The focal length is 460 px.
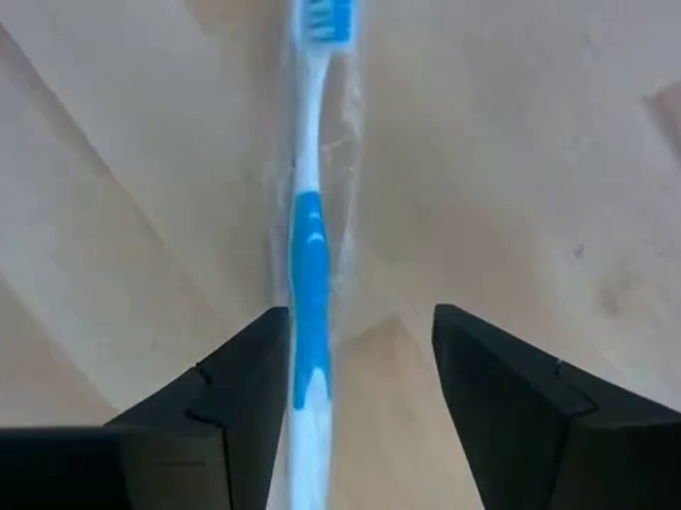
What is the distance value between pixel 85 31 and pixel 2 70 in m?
0.026

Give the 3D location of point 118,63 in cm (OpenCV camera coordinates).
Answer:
(-6.0, -5.2, 12.1)

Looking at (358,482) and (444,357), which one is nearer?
(444,357)

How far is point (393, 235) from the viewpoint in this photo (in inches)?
5.12

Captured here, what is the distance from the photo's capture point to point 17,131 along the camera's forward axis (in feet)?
0.409

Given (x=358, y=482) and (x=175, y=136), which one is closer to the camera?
(x=175, y=136)

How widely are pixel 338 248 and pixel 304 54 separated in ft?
0.172

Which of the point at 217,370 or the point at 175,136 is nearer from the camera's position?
the point at 217,370

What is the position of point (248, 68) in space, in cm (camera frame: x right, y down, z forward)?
(-2.4, -5.0, 12.1)

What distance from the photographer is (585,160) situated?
126 mm

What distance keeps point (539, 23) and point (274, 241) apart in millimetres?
91

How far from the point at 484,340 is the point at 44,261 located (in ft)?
0.404

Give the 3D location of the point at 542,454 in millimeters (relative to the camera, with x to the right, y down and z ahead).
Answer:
(29, 28, 66)

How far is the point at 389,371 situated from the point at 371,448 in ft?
0.088

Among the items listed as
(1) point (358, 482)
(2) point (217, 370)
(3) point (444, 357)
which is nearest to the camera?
(2) point (217, 370)

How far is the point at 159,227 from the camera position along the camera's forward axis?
12.9 centimetres

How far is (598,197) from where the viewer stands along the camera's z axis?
0.128m

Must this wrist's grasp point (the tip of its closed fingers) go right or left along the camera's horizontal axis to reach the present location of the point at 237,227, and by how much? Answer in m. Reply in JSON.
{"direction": "left", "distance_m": 0.036}

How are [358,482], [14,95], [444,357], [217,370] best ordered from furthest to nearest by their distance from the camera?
[358,482], [14,95], [444,357], [217,370]

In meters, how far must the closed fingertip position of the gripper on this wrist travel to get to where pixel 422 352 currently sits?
0.035

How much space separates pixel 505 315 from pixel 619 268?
3.4 centimetres

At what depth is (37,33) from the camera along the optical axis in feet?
0.393

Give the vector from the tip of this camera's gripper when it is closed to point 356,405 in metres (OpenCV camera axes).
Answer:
(-0.002, 0.029, 0.032)

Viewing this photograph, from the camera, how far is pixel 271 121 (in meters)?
0.124

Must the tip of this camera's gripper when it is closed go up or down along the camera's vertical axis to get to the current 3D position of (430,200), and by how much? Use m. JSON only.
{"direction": "up", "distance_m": 0.032}

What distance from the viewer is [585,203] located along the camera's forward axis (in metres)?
0.128

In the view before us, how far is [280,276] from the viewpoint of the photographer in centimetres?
13.2
